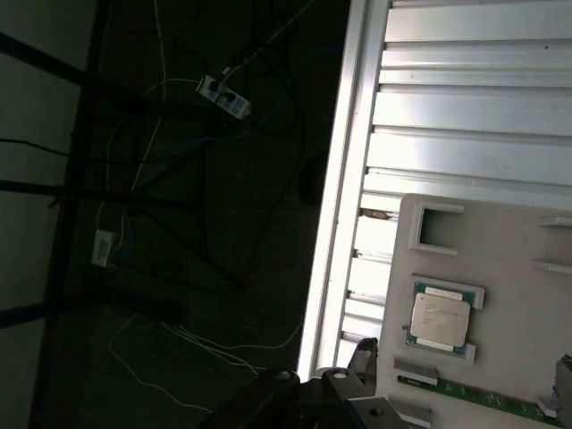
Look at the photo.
deeper of the spot at pixel (225, 17) and the spot at pixel (404, 117): The spot at pixel (225, 17).
depth to the spot at pixel (64, 119): 128.7cm.
camera range to the spot at pixel (367, 126): 32.6cm.
depth to the spot at pixel (424, 140): 31.3cm.
the spot at pixel (155, 413) distance from lens: 124.6cm.
the spot at pixel (261, 282) depth (from camera): 113.5cm.
